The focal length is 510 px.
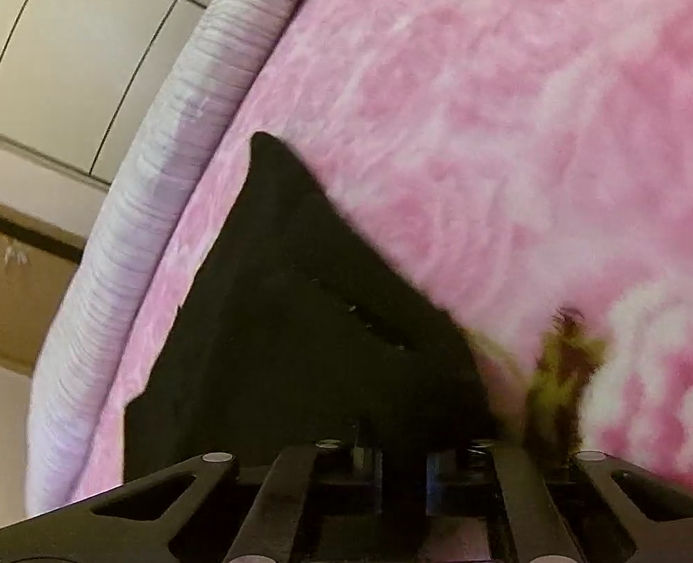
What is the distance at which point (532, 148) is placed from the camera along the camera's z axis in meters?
0.172

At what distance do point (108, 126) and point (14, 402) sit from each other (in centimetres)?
150.0

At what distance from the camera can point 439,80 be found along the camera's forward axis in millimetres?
257

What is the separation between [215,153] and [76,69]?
1636mm

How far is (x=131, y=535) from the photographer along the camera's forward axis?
0.061 m

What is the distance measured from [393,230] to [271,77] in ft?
1.669

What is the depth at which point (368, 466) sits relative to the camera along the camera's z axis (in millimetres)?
95

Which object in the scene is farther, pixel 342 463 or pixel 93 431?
pixel 93 431

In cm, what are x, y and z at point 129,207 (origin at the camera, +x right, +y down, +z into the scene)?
(-36.3, -12.3, 78.7)

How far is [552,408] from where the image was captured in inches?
4.96

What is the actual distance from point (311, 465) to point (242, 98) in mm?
746

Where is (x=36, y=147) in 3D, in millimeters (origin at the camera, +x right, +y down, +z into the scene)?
(-1413, -605, 1941)

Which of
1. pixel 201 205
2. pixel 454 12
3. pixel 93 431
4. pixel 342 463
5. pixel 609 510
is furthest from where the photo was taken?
pixel 93 431

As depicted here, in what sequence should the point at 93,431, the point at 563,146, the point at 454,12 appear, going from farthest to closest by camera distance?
the point at 93,431, the point at 454,12, the point at 563,146

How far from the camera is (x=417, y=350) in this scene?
165mm

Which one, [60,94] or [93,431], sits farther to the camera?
[60,94]

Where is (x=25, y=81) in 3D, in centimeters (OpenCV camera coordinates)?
(-142.5, -87.2, 178.7)

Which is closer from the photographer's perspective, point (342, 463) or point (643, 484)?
point (643, 484)

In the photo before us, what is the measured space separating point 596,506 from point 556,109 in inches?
5.71

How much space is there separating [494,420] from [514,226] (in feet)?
0.218

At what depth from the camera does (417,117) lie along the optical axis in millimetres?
261

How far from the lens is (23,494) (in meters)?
1.922

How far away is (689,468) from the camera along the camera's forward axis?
8.7 cm
